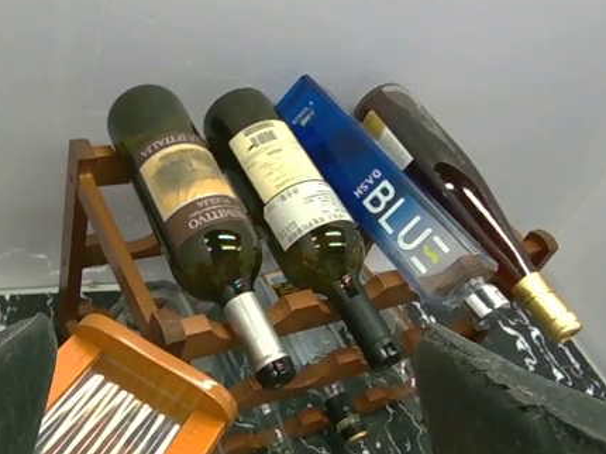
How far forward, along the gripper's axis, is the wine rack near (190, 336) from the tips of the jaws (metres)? 0.150
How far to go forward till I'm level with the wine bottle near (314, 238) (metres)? 0.248
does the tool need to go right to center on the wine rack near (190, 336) No.
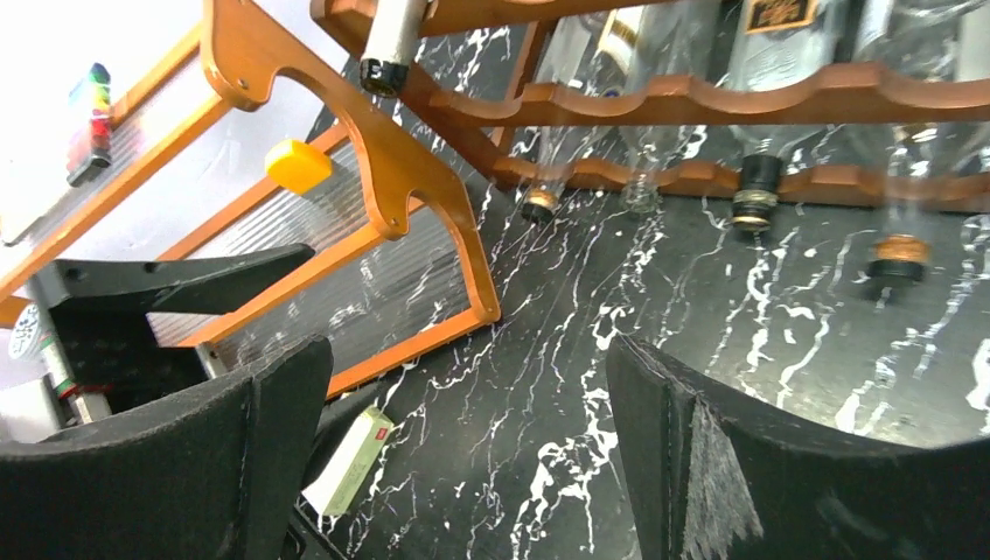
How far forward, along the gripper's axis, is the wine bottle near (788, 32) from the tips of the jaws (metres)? 0.294
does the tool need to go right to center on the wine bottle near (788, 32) Yes.
